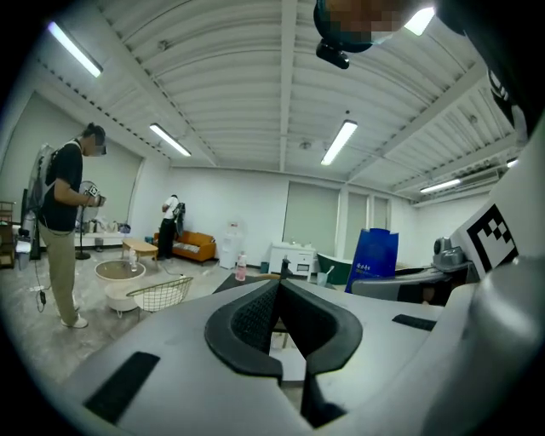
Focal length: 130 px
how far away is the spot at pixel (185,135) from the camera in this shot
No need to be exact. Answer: The spot at pixel (185,135) sits about 2.0 meters away.
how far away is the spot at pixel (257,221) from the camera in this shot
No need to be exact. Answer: The spot at pixel (257,221) sits about 3.3 meters away.
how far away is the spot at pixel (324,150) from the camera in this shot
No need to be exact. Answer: The spot at pixel (324,150) sits about 2.4 meters away.
